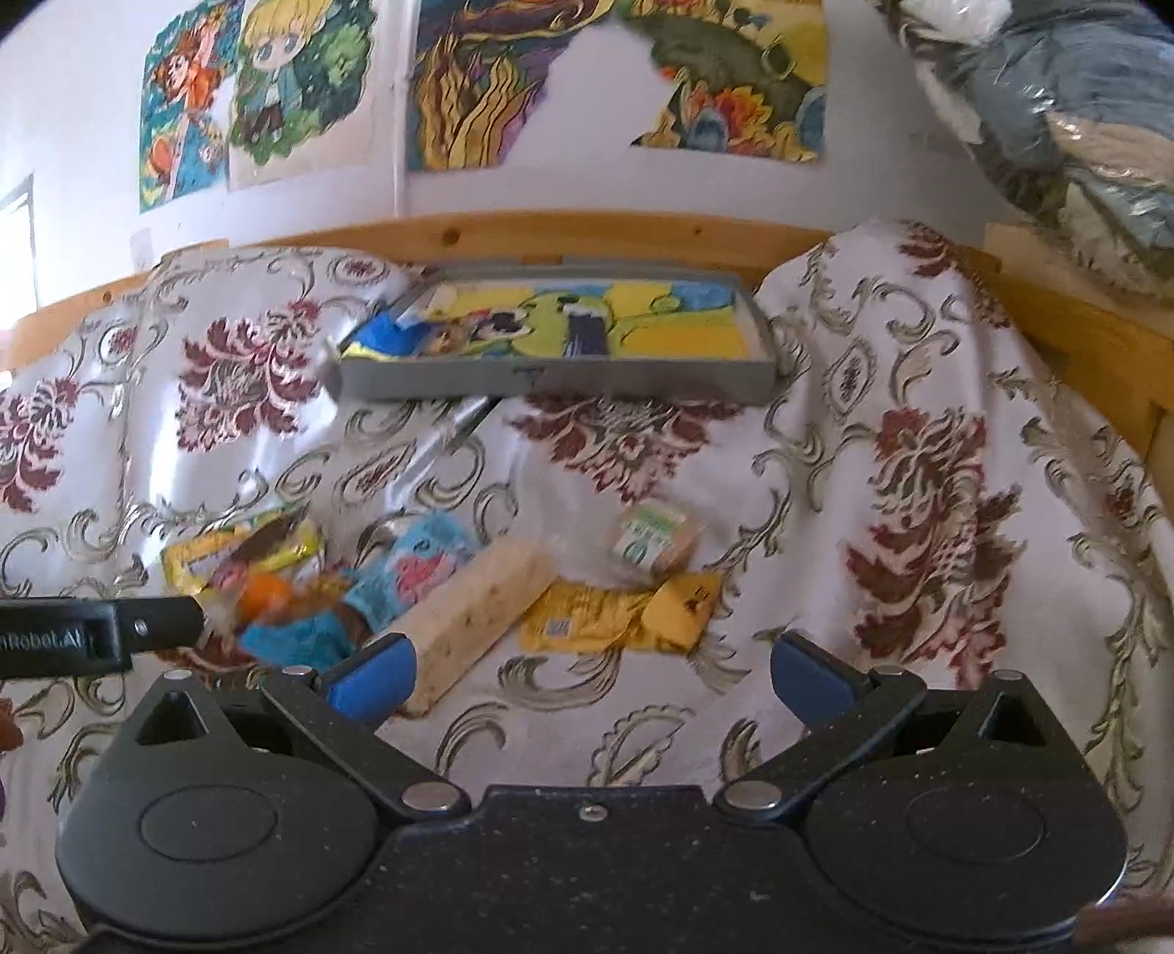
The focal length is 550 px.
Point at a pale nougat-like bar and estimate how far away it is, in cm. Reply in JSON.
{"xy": [470, 610], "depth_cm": 25.9}
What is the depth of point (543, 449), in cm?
37.3
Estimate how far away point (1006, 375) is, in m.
0.298
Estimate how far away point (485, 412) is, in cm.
41.6
